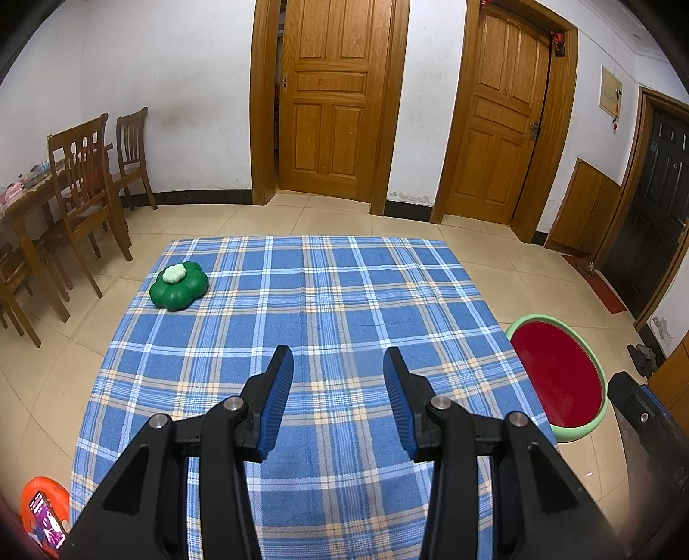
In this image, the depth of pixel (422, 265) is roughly 0.448 m.
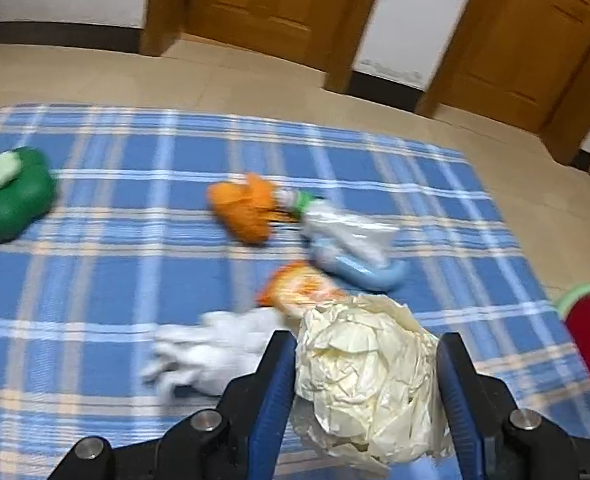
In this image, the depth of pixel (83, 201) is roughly 0.300 m.
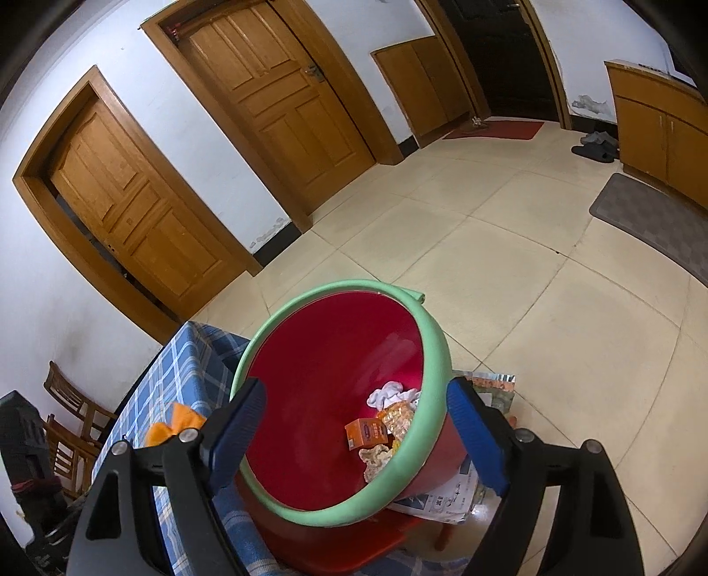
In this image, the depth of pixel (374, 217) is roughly 1.472 m.
